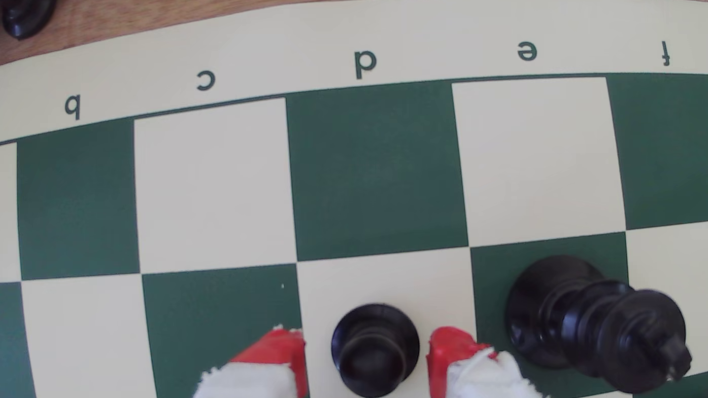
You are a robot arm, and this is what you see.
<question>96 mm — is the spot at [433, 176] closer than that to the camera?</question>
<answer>no</answer>
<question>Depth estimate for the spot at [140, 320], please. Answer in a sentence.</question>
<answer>The spot at [140, 320] lies at roughly 137 mm from the camera.</answer>
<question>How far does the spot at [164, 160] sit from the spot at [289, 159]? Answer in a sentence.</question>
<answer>Going straight from the spot at [289, 159] to the spot at [164, 160] covers 30 mm.</answer>
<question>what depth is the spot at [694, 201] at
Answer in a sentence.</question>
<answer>The spot at [694, 201] is at a depth of 132 mm.</answer>
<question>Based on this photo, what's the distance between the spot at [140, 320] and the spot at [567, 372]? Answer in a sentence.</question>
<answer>Taking depth into account, the spot at [140, 320] and the spot at [567, 372] are 99 mm apart.</answer>
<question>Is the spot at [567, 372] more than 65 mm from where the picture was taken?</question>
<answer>yes</answer>
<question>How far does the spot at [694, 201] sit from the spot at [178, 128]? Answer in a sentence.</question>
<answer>The distance of the spot at [178, 128] from the spot at [694, 201] is about 124 mm.</answer>
